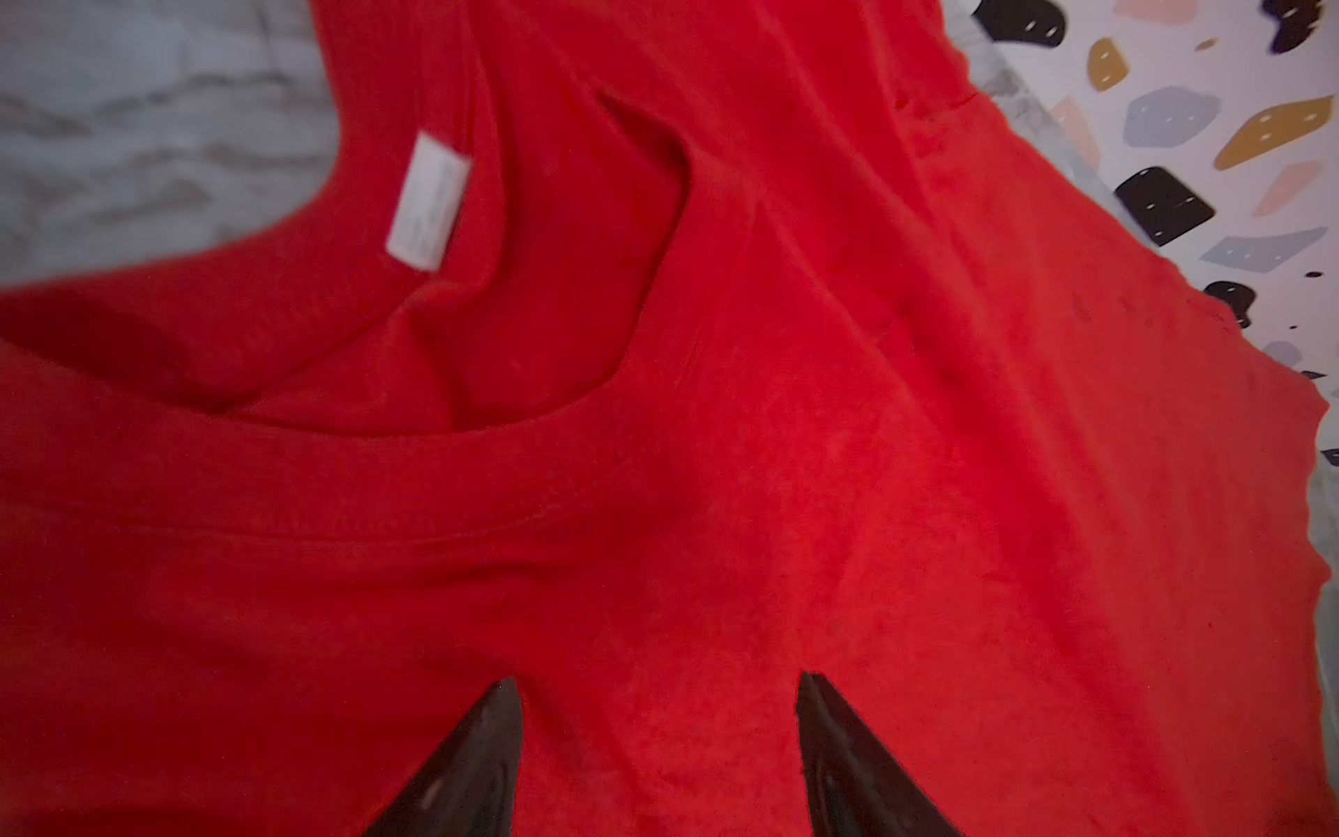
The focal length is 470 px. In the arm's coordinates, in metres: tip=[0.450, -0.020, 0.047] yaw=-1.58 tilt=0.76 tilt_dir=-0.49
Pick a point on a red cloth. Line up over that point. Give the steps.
Red cloth: at (788, 399)
Spot straight below the gripper: (610, 671)
Offset right in the image ≈ 0.057 m
Offset up in the image ≈ 0.073 m
Image right, in the arm's axes = (cos(yaw), sin(yaw)) = (cos(-1.58), sin(-1.58)) = (-0.009, -1.000)
Image up, in the arm's axes = (-sin(yaw), cos(yaw)) = (1.000, -0.009)
Move = offset right × image right + offset up × image up = 0.057 × (-0.009, -1.000) + 0.073 × (1.000, -0.009) = (0.072, -0.058) m
Goal = tip + move = (0.450, -0.020) + (0.072, -0.058) = (0.522, -0.078) m
Distance to move = √(0.072² + (-0.058)²) = 0.092 m
Already lined up (within 0.02 m)? 0.092 ≥ 0.02, so no
